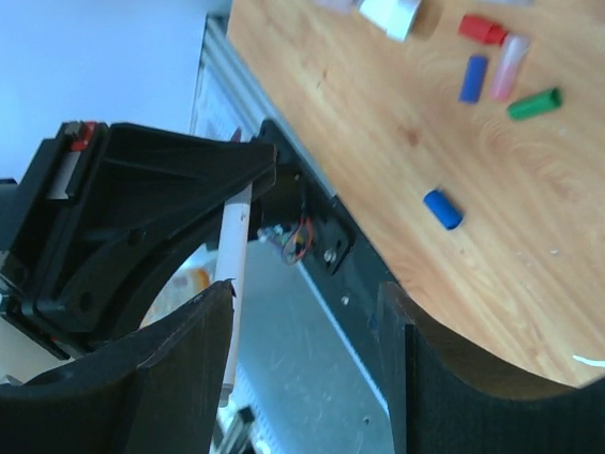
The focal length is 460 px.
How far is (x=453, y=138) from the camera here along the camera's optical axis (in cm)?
33.9

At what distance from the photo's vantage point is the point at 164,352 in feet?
0.284

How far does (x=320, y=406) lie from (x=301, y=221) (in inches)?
9.80

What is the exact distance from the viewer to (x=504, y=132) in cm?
30.2

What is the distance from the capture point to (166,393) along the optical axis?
8.7 cm

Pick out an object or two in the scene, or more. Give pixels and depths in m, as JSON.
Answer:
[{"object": "held pen", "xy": [236, 229], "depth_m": 0.213}]

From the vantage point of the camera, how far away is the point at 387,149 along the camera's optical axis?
40.2cm

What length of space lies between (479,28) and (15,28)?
519 mm

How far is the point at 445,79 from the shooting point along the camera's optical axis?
1.095 ft

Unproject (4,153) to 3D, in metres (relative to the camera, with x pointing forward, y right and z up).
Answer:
(0.655, -0.413, 0.102)

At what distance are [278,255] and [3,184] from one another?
1.318ft

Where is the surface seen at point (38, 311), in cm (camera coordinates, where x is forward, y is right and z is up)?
(17.5, -9.8, -3.1)

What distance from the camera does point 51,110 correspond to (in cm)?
64.2

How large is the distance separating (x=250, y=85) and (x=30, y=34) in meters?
0.261

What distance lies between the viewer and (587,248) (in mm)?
270

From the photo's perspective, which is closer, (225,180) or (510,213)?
(225,180)

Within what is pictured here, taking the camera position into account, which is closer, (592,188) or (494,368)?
(494,368)

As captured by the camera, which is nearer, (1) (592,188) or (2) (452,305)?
(1) (592,188)
